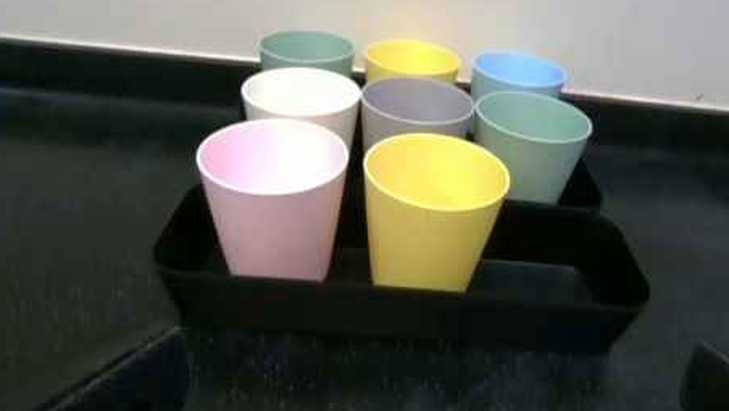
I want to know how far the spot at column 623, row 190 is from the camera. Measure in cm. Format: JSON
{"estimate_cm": 44.0}

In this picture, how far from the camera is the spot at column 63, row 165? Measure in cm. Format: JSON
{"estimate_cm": 42.3}

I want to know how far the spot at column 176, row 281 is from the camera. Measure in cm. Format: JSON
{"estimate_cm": 27.2}

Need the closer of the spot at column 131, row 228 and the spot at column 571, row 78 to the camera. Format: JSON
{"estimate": "spot at column 131, row 228"}

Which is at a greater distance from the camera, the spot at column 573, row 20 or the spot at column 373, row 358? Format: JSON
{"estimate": "spot at column 573, row 20"}

